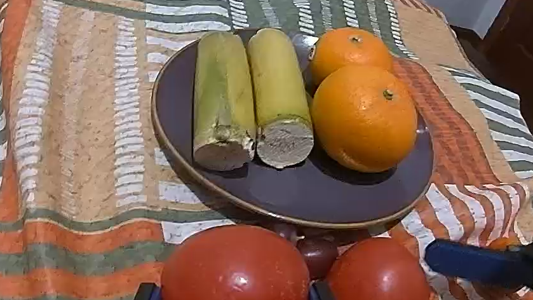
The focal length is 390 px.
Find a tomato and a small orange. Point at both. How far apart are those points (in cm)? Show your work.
Tomato: at (234, 283), depth ≈ 10.0 cm
Small orange: at (364, 111), depth ≈ 20.4 cm
Gap in the image plane ≈ 9.8 cm
Depth gap = 20.4 - 10.0 = 10.4 cm
Straight-line distance = √(gap in the image plane² + depth gap²) = √(9.8² + 10.4²) = 14.3 cm
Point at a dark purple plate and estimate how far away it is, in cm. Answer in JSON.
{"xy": [318, 192], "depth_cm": 22.3}
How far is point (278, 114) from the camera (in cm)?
21.8
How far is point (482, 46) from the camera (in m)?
1.793
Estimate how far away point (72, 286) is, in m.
0.164
